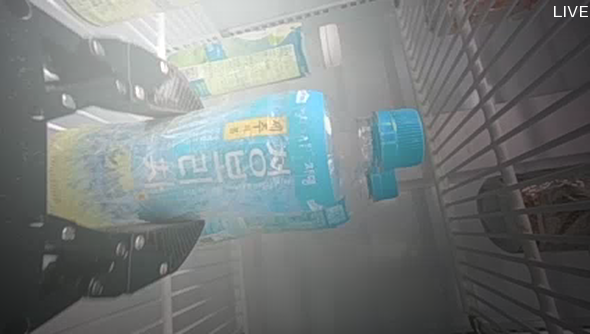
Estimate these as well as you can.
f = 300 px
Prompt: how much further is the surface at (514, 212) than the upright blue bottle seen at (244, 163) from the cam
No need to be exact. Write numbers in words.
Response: Eight centimetres

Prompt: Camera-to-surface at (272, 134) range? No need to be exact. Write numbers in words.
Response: Thirteen centimetres

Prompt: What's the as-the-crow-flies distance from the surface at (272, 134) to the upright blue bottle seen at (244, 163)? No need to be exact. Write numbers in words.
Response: Two centimetres

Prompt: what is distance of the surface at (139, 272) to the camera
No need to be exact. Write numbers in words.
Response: Twelve centimetres

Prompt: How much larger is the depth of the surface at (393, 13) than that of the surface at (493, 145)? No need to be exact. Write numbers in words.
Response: Twenty-three centimetres

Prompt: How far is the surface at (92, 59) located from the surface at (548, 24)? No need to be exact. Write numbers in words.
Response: Fifty-six centimetres

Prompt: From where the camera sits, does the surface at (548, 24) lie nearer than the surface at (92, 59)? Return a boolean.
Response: False

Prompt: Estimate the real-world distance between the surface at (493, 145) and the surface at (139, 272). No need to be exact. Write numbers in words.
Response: Twenty-four centimetres

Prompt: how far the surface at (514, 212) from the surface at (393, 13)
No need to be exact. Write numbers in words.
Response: Thirty-six centimetres

